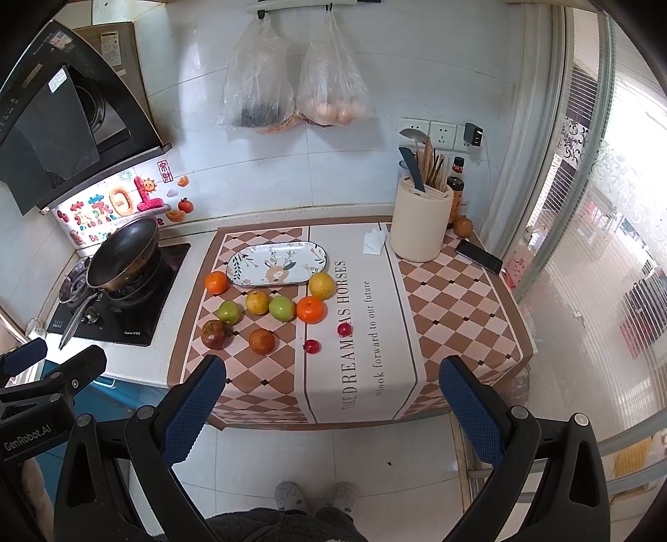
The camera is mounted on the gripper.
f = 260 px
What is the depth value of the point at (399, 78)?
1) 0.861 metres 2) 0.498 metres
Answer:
2
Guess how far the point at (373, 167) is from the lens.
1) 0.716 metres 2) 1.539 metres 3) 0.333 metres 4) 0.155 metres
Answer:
1
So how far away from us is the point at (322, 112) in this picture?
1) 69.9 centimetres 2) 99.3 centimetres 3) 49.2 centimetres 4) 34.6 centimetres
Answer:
3
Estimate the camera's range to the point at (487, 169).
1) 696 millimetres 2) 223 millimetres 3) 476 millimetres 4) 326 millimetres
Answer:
1
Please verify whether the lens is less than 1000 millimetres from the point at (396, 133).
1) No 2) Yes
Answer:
2
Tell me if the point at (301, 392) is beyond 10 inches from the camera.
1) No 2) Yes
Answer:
2
